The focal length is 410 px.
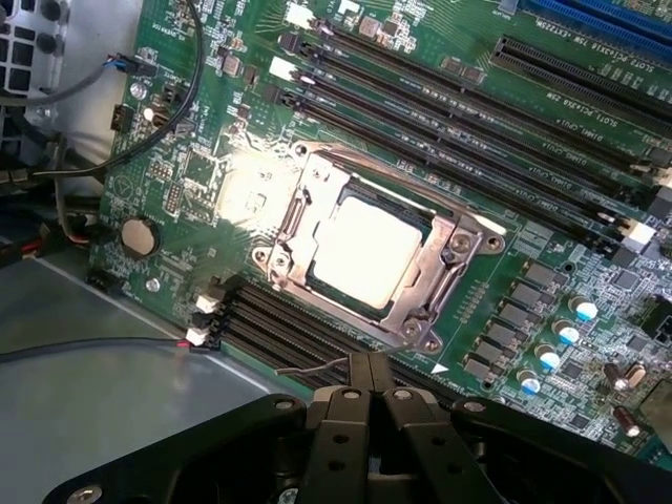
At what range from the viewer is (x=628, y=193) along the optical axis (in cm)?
15.0

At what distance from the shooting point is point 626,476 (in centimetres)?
7.6

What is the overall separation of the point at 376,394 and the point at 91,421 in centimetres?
12.2

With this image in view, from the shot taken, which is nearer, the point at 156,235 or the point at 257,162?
the point at 257,162

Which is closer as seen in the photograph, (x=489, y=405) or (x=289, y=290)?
(x=489, y=405)

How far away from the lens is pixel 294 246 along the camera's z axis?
0.643ft

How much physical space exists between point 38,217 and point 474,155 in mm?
257

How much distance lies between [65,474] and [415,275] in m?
0.153

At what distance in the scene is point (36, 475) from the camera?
0.140m

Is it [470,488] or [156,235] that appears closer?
[470,488]

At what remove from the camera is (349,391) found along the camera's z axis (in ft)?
0.388

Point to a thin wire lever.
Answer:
[306, 371]

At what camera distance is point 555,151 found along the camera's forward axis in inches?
6.34

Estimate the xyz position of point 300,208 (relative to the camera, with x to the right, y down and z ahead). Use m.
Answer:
(-0.016, -0.022, 0.190)

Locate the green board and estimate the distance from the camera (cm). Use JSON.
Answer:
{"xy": [190, 198], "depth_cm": 21.0}

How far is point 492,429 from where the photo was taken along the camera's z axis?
9.6cm

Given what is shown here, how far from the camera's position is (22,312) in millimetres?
201

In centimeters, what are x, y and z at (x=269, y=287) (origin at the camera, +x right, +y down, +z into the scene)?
(-3.4, 1.6, 21.2)

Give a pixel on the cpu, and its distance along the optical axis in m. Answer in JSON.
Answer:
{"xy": [369, 252], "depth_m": 0.185}

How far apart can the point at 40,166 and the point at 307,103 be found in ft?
0.568
